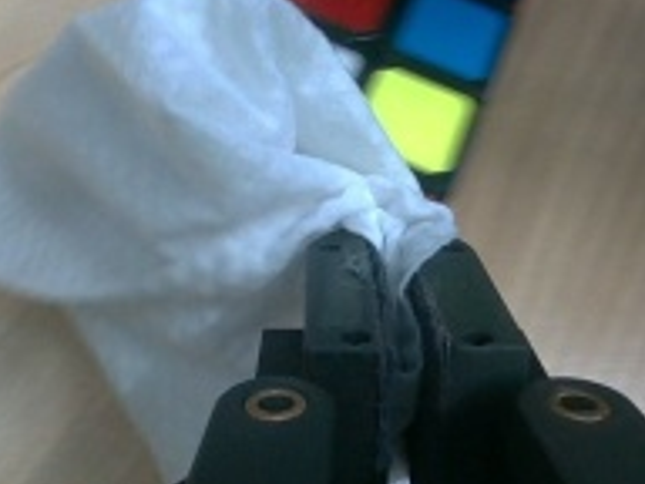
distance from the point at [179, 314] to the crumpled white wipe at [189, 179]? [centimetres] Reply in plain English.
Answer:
The actual distance between the point at [179, 314] and the crumpled white wipe at [189, 179] is close to 1.9 cm.
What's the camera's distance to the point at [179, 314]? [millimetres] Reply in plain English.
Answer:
The z-distance from the camera to the point at [179, 314] is 97 mm.
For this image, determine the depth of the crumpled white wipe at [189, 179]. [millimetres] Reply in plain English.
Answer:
The crumpled white wipe at [189, 179] lies at roughly 88 mm from the camera.
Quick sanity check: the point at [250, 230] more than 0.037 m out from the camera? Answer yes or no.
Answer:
Yes
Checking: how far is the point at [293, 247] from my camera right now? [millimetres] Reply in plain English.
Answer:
The point at [293, 247] appears at a camera distance of 88 mm.
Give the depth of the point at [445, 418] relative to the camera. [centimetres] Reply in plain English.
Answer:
Seen from the camera, the point at [445, 418] lies at a depth of 7.0 cm.
